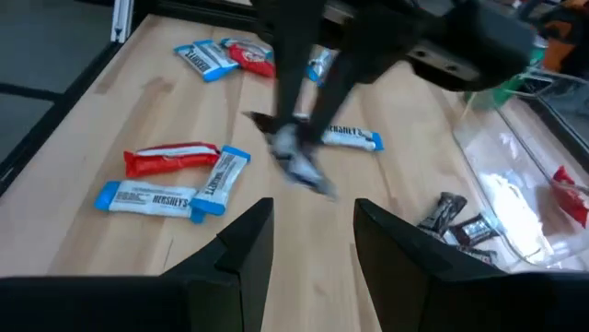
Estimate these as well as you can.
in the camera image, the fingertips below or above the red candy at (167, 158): below
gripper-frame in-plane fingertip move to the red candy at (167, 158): 140 mm to the left and 46 mm down
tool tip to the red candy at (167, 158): 242 mm
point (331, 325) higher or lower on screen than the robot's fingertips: lower
